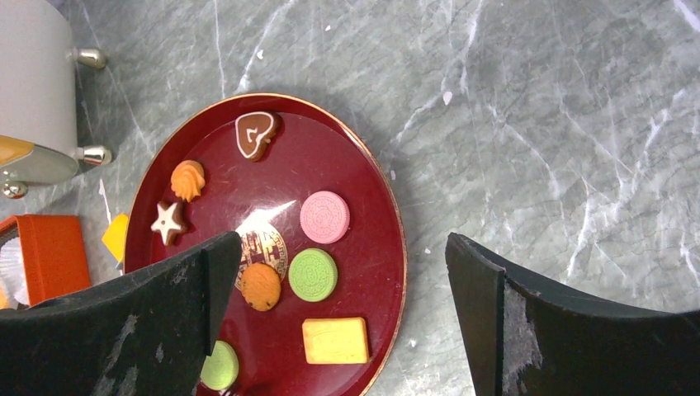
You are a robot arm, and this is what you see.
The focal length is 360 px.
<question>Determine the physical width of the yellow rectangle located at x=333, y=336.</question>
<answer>3.6 cm</answer>
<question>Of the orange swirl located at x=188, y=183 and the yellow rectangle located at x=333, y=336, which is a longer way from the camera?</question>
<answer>The orange swirl</answer>
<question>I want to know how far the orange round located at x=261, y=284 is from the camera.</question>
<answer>32.7 cm</answer>
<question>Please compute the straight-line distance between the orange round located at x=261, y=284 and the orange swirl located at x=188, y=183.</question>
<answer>13.0 cm</answer>
